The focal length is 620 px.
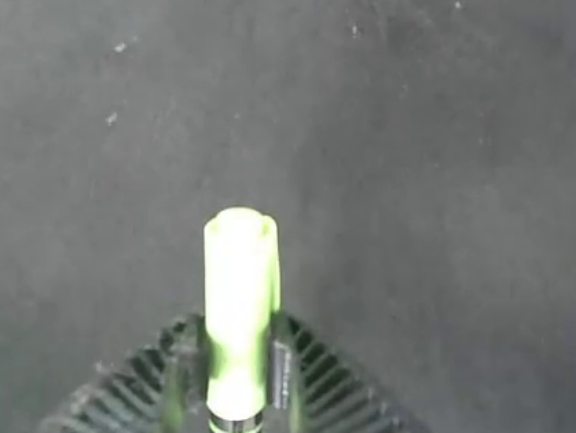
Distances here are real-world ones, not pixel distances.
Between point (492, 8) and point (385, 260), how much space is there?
0.067 metres

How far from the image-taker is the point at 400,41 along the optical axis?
15.2 centimetres

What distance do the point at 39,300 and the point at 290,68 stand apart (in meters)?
0.099

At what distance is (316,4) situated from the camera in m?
0.150

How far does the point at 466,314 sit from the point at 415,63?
0.069 meters

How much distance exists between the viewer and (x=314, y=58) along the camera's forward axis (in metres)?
0.155

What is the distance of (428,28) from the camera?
0.496 feet

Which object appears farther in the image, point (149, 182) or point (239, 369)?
point (149, 182)

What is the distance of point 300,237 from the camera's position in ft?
0.554

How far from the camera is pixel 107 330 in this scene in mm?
182

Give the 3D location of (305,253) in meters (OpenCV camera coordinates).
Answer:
(0.005, 0.010, 0.170)

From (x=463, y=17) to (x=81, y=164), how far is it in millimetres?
103

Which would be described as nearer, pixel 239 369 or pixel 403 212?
pixel 239 369

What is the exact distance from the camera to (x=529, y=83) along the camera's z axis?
0.504ft

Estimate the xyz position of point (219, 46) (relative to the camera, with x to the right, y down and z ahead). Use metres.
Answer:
(-0.017, -0.042, 0.155)

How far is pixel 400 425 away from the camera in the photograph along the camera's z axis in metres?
0.096

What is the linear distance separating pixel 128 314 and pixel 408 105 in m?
0.097

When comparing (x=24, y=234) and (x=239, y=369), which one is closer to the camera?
(x=239, y=369)

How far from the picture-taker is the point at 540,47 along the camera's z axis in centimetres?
15.1

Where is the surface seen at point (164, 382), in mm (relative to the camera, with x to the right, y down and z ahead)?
(-21, 28, 105)

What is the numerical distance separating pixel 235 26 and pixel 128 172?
0.047 m
